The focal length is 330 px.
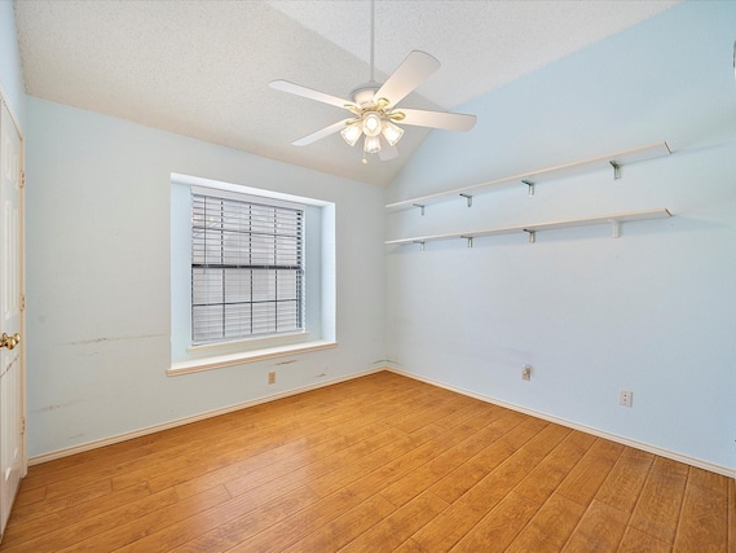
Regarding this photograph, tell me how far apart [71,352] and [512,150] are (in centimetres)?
399

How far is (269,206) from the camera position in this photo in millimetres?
3782

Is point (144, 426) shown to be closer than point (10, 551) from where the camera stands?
No

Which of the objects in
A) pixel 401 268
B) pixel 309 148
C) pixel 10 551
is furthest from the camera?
pixel 401 268

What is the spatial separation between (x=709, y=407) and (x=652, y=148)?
176 centimetres

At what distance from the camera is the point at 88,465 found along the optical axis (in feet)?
7.33

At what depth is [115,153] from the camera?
254cm

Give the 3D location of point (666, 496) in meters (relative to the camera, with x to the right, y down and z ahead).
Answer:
(1.74, 1.28, 1.95)

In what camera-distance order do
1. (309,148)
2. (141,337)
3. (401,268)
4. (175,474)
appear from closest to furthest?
(175,474) < (141,337) < (309,148) < (401,268)

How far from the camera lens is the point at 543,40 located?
2.62 meters

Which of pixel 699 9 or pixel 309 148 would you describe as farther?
pixel 309 148

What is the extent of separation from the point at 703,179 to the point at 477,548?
8.77 ft

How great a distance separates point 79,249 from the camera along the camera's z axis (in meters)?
2.39

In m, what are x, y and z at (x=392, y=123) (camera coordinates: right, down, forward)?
(0.14, -0.88, 1.93)

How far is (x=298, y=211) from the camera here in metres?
4.04

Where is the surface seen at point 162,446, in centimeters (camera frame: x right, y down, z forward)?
(-155, 128, 250)

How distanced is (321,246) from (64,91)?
2601 millimetres

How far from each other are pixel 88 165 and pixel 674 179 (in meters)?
4.20

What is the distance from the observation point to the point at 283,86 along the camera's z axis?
162cm

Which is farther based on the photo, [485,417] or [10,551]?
[485,417]

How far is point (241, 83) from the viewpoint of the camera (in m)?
2.63

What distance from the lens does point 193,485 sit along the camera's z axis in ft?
6.70

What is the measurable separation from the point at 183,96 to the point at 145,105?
0.29m
